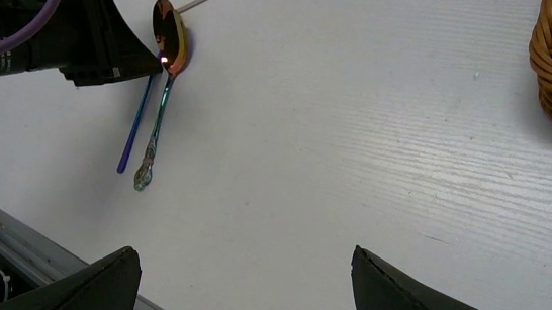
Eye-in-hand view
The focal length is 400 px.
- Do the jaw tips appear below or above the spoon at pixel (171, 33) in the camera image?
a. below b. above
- a
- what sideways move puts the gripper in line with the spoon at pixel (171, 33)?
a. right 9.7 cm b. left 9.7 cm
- b
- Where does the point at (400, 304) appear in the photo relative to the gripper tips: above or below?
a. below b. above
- a
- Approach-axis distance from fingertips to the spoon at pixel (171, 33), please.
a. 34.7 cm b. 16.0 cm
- a
